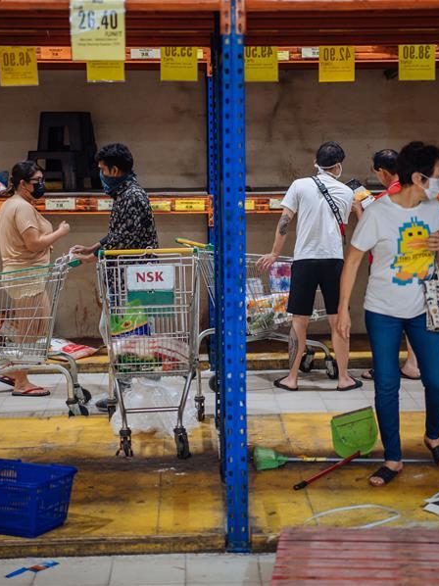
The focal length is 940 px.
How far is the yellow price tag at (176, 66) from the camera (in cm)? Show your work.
Edge pixels: (160, 64), (198, 64)
Real size ≈ 19.8 cm
Size in the image = 198 - 160 = 38 px
Distance = focal length · real size / size in the image = 940 · 19.8 / 38 = 489.8 cm
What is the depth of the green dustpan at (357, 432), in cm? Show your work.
Edge pixels: (331, 439), (377, 427)
Real size ≈ 27.1 cm
Size in the image = √((377 - 331)² + (439 - 427)²) = 48 px
Distance = focal length · real size / size in the image = 940 · 27.1 / 48 = 530.7 cm
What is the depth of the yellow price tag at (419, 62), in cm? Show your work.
Edge pixels: (398, 62), (435, 62)
Real size ≈ 20.3 cm
Size in the image = 435 - 398 = 37 px
Distance = focal length · real size / size in the image = 940 · 20.3 / 37 = 515.7 cm
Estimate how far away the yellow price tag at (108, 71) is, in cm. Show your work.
Edge pixels: (86, 71), (124, 71)
Real size ≈ 18.7 cm
Size in the image = 124 - 86 = 38 px
Distance = focal length · real size / size in the image = 940 · 18.7 / 38 = 462.6 cm
